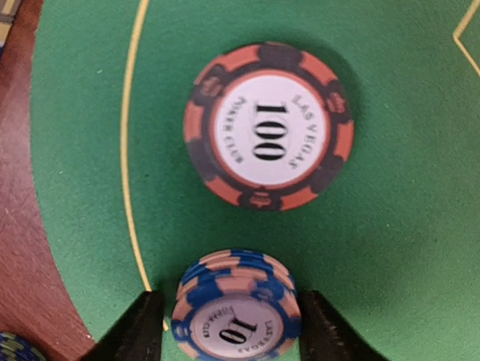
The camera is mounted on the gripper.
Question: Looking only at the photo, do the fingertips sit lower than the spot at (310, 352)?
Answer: No.

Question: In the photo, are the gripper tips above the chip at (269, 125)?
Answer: No.

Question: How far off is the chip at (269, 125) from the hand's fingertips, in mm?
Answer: 64 millimeters, roughly.

